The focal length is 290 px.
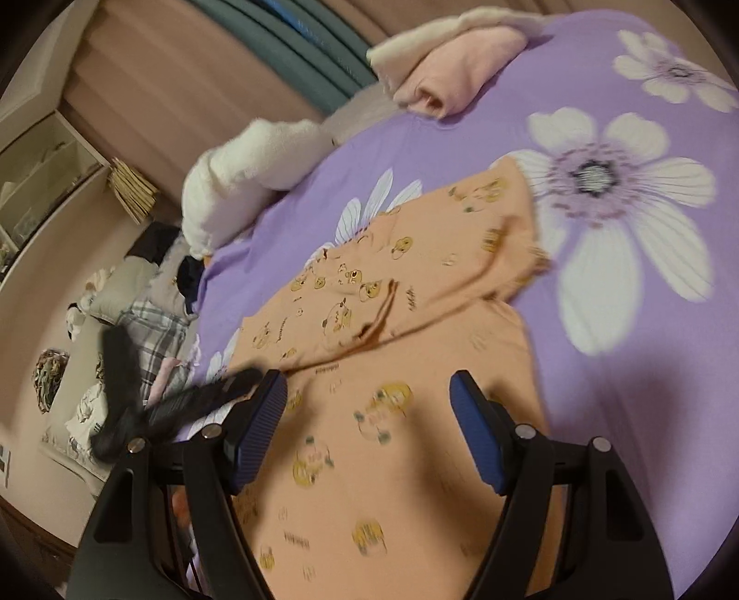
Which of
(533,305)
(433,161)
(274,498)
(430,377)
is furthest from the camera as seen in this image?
(433,161)

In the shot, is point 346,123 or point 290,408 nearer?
point 290,408

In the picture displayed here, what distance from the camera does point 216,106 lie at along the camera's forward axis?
95.0 cm

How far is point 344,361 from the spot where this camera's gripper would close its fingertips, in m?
0.12

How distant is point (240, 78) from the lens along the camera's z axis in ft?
2.84

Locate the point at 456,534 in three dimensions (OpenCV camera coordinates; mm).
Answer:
(44, 119, 104)

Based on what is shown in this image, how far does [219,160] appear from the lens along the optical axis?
44.8 cm

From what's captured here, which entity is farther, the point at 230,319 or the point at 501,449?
the point at 230,319

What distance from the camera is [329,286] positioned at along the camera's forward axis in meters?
0.34

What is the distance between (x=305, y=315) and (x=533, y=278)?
0.26 m

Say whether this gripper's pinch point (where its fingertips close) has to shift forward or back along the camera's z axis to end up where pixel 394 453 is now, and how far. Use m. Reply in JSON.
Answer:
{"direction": "forward", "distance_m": 0.030}

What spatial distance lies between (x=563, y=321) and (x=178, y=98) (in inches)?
64.75

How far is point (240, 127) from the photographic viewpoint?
3.451 ft

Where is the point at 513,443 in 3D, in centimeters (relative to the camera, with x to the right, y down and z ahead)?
(4.2, 4.2, 6.9)

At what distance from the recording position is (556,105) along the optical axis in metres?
0.21

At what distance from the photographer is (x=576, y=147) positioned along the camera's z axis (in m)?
0.18

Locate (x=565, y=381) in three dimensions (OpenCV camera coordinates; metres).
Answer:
(0.100, 0.041, 0.117)

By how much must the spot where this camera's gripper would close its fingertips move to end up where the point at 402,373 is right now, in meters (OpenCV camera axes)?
(0.021, 0.013, 0.064)

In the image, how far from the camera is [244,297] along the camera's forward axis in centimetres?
55.1

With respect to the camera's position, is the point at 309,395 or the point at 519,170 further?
the point at 309,395

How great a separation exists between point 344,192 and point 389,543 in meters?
0.46

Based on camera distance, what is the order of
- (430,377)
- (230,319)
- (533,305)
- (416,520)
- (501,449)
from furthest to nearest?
(230,319)
(430,377)
(533,305)
(416,520)
(501,449)

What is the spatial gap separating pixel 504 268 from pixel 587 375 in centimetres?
9.1

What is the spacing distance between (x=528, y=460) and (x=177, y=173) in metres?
1.78

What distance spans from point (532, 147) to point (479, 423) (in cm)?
26.5

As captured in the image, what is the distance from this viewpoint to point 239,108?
3.210 ft

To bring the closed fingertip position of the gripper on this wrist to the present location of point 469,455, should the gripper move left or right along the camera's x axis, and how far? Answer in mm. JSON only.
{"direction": "right", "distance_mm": 51}
